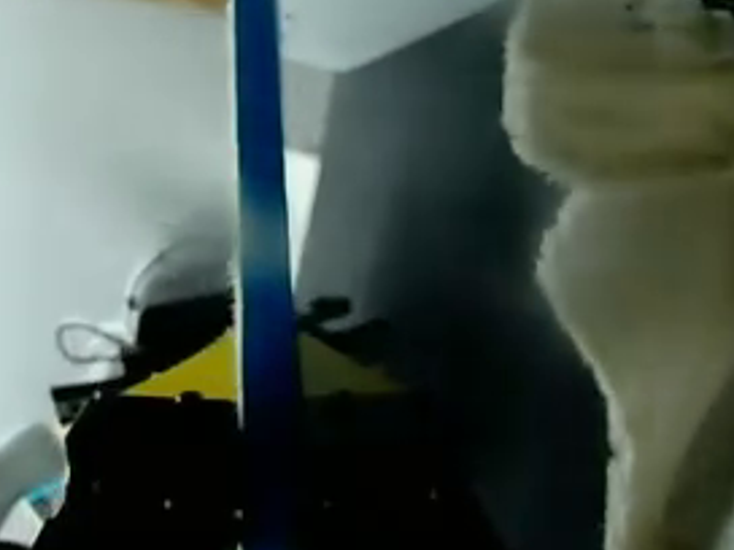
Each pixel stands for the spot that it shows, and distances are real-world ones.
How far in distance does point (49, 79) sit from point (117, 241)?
46.1 cm

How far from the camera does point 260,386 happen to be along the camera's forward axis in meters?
0.091

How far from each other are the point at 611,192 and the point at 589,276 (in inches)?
0.85

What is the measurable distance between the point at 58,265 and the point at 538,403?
1402 mm

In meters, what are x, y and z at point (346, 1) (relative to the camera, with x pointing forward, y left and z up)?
(0.380, 0.011, 0.196)

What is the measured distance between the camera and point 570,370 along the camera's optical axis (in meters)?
0.264

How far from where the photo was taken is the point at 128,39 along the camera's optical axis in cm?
125.3

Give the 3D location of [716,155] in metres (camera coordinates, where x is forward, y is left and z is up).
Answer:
(0.127, -0.092, 0.024)

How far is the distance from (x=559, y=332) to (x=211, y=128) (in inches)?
50.42

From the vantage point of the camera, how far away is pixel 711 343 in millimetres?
146

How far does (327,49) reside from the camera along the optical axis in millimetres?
524

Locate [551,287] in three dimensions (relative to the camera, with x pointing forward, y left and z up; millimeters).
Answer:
(143, -47, -5)

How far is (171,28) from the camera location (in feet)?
4.199

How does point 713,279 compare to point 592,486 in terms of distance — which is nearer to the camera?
point 713,279

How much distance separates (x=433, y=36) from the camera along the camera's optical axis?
425 mm

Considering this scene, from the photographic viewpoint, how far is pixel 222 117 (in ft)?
4.563

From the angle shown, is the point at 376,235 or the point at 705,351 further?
the point at 376,235

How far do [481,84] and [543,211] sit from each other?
11.2cm

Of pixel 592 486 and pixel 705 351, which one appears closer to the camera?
pixel 705 351

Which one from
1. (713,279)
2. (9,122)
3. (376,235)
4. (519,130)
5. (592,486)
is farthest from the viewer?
(9,122)

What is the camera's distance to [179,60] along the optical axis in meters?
1.311

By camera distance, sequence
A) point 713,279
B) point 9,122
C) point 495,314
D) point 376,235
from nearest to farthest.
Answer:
point 713,279 < point 495,314 < point 376,235 < point 9,122

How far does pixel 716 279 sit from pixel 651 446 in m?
0.054
